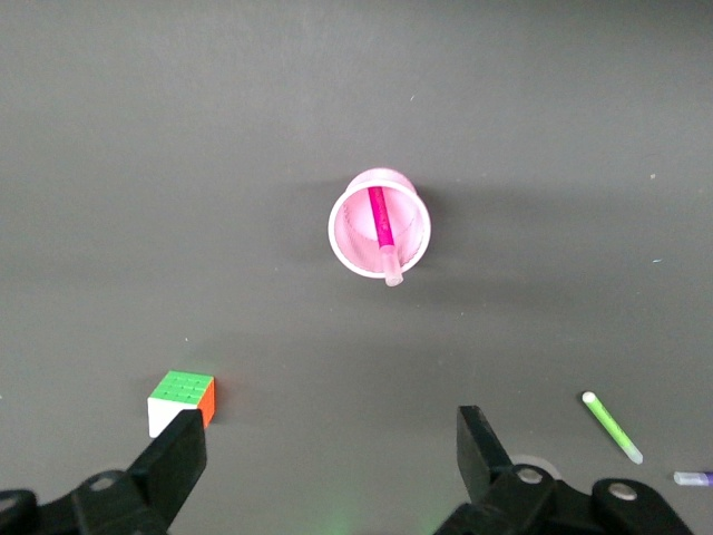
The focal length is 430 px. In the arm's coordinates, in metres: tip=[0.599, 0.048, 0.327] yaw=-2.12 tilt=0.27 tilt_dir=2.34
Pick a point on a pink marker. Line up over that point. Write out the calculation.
Pink marker: at (390, 256)
Going straight down, the gripper lands at: (370, 225)
Offset right in the picture ≈ 0.022 m
Offset up in the picture ≈ -0.008 m
Picture right, in the arm's axes = (cos(yaw), sin(yaw)) = (cos(-2.12), sin(-2.12)) = (-0.522, -0.853)
Picture up, in the arm's axes = (-sin(yaw), cos(yaw)) = (0.853, -0.522)
Move = offset right × picture right + offset up × picture up = 0.022 × (-0.522, -0.853) + (-0.008) × (0.853, -0.522) = (-0.018, -0.015) m
Goal = tip + move = (0.599, 0.048) + (-0.018, -0.015) = (0.581, 0.033) m
Distance to move = √((-0.018)² + (-0.015)²) = 0.023 m
Lined up already (within 0.02 m)? 0.023 ≥ 0.02, so no
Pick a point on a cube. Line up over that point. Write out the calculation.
Cube: at (182, 390)
Going straight down, the gripper lands at: (370, 225)
Offset right in the picture ≈ -0.235 m
Offset up in the picture ≈ -0.201 m
Picture right, in the arm's axes = (cos(yaw), sin(yaw)) = (cos(-2.12), sin(-2.12)) = (-0.522, -0.853)
Picture up, in the arm's axes = (-sin(yaw), cos(yaw)) = (0.853, -0.522)
Move = offset right × picture right + offset up × picture up = -0.235 × (-0.522, -0.853) + (-0.201) × (0.853, -0.522) = (-0.049, 0.305) m
Goal = tip + move = (0.599, 0.048) + (-0.049, 0.305) = (0.550, 0.353) m
Distance to move = √((-0.049)² + 0.305²) = 0.309 m
Lined up already (within 0.02 m)? 0.309 ≥ 0.02, so no
